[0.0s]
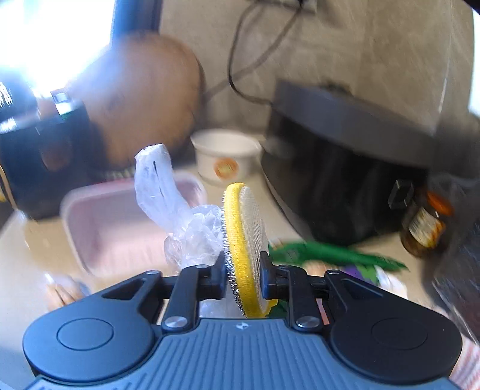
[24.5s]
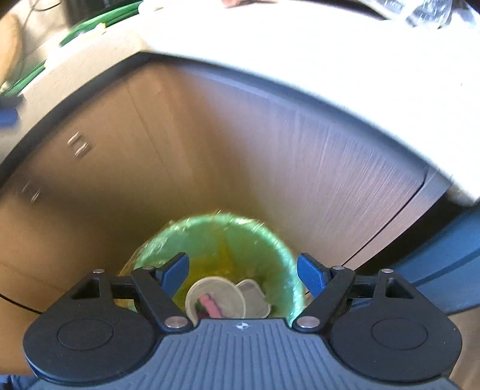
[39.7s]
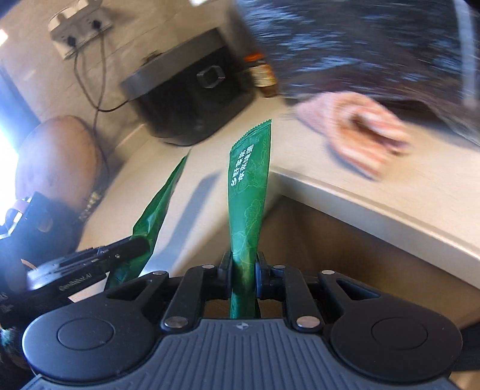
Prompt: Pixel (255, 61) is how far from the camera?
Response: 44.6 centimeters

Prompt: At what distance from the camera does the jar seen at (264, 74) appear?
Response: 46.3 centimeters

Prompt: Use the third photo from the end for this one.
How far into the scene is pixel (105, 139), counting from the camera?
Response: 40.1 centimeters

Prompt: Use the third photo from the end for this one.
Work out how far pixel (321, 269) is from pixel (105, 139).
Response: 47.1 centimeters

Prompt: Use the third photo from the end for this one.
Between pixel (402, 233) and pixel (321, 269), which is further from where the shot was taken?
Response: Pixel (402, 233)

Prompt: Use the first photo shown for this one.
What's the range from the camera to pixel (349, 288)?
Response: 7.7 centimeters

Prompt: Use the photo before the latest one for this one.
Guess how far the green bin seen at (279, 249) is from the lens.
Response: 40.0 centimeters

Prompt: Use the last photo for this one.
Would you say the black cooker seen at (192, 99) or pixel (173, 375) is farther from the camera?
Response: The black cooker seen at (192, 99)

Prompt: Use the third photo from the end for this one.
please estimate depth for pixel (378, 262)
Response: 27.8 centimeters

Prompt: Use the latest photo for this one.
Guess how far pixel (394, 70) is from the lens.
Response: 19.8 centimeters

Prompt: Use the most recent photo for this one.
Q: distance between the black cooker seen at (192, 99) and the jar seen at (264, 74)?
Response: 18.3 centimeters

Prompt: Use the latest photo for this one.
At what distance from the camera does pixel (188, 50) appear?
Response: 36.3 centimeters

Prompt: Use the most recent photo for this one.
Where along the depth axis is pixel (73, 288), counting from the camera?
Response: 13.0 centimeters

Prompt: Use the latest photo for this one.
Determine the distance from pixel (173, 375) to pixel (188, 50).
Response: 48.2 centimeters

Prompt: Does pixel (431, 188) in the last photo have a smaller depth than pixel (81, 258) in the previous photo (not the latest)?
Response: Yes

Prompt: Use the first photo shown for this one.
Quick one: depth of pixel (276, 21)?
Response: 41.8 centimeters

